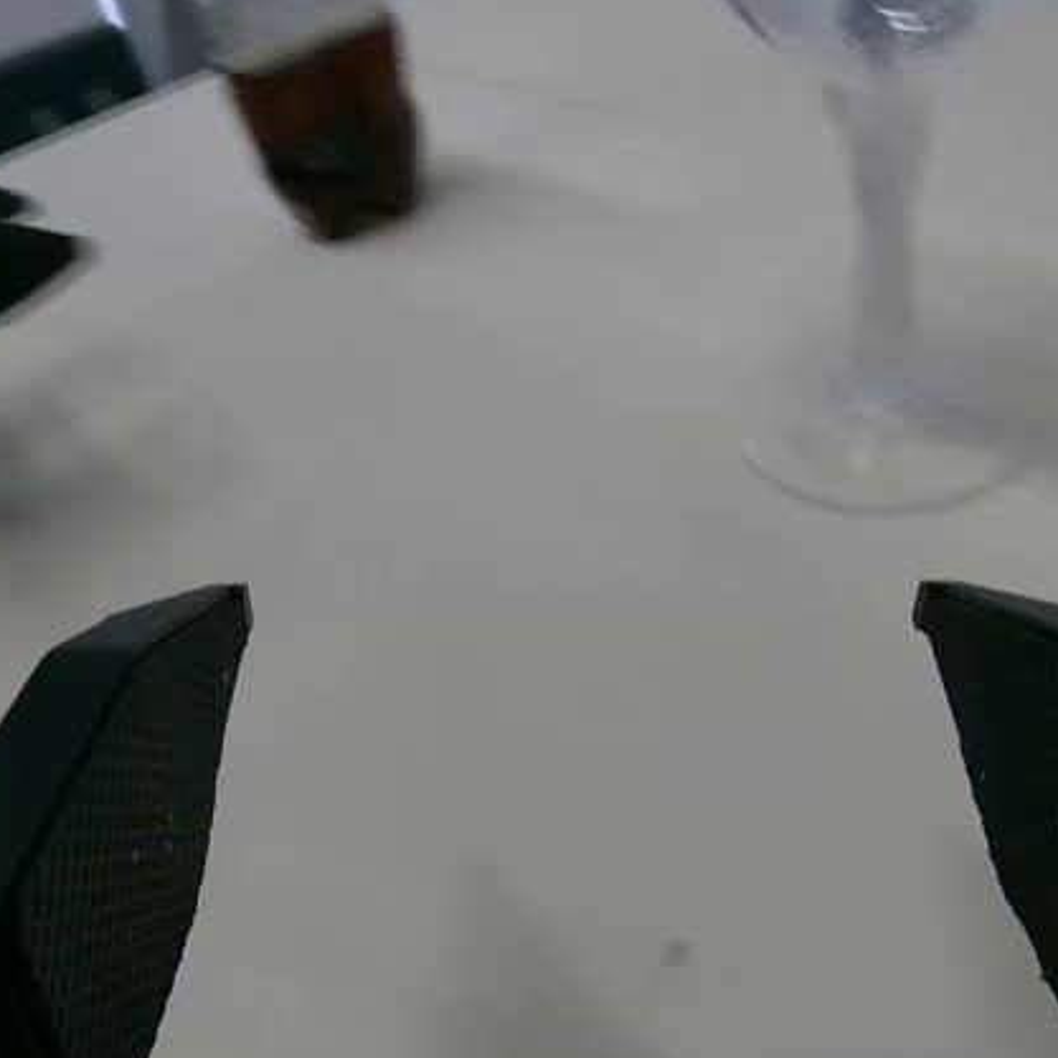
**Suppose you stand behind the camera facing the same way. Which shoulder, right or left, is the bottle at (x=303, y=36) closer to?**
Left.

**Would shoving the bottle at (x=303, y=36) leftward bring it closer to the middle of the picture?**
No.

